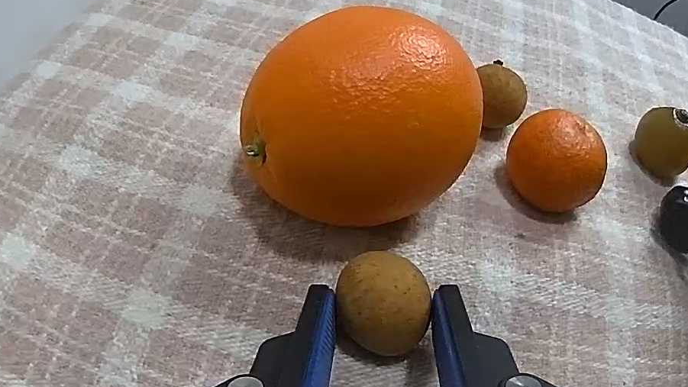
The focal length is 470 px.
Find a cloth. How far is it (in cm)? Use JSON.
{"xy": [94, 251], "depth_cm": 11.9}
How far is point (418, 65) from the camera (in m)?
0.12
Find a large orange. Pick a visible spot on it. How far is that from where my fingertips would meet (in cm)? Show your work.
Where the fingertips would meet: at (383, 301), depth ~ 13.1 cm
Large orange: at (361, 114), depth ~ 11.2 cm
Ahead = object depth - fingertip depth = 11.2 - 13.1 = -1.9 cm
Right of the fingertips ~ -0.5 cm
Down from the fingertips ~ -5.0 cm
Straight-line distance = sqrt(ahead**2 + right**2 + down**2) = sqrt((-1.9)**2 + (-0.5)**2 + (-5.0)**2) = 5.4 cm
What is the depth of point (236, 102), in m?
0.17
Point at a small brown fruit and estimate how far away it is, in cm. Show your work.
Pixel: (382, 296)
Edge pixels: (382, 251), (382, 355)
Span in the image = 355 - 251 = 104 px
Physical span ~ 2.7 cm
Depth = focal length * physical span / span in the image = 470 * 2.7 / 104 = 12.2 cm
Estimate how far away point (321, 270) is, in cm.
13.4
